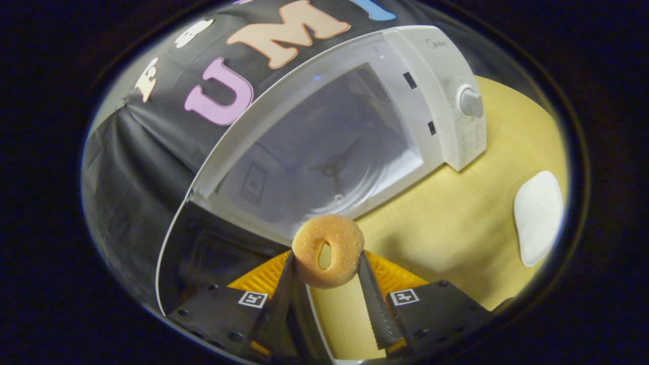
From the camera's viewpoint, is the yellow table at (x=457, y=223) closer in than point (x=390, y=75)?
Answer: No
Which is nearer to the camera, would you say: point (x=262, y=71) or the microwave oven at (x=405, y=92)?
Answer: microwave oven at (x=405, y=92)
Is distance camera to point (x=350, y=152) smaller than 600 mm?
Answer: Yes
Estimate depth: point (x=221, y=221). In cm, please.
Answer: 19.9
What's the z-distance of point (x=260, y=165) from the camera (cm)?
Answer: 36.2
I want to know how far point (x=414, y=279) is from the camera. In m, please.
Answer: 0.079
